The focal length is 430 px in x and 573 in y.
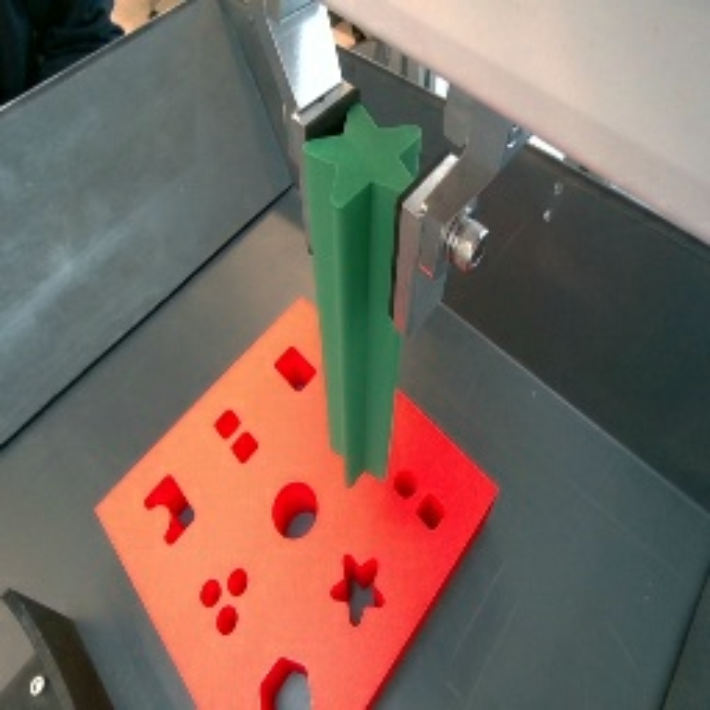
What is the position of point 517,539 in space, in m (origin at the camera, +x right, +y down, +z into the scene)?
(0.143, 0.117, 0.362)

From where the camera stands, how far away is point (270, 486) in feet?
1.126

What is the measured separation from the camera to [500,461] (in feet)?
1.290

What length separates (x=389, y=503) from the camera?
33.1 centimetres

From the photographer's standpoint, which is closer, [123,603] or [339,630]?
[339,630]

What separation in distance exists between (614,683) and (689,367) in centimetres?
18.4

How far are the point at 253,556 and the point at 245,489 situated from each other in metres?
0.041

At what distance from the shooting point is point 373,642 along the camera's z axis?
0.950 feet

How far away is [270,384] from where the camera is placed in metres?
0.388

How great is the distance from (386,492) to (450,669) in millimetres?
109

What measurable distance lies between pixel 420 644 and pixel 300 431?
15.6 cm

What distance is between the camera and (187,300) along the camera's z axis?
50.3cm

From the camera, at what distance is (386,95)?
40.4cm

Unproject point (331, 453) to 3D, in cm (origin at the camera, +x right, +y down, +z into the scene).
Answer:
(-1.3, 6.1, 35.4)

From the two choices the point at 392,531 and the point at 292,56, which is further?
the point at 392,531

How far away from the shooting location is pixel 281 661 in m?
0.293

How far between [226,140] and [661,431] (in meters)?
0.508

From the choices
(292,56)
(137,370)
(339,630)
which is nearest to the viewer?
(292,56)

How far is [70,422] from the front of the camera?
43.7 cm

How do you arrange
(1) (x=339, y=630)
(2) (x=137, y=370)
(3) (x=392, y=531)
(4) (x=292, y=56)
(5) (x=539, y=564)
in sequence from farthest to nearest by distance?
1. (2) (x=137, y=370)
2. (5) (x=539, y=564)
3. (3) (x=392, y=531)
4. (1) (x=339, y=630)
5. (4) (x=292, y=56)

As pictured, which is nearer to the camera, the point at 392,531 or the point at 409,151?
the point at 409,151

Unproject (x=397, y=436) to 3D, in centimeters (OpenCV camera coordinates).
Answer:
(4.2, 5.1, 35.6)

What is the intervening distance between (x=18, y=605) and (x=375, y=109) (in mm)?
420
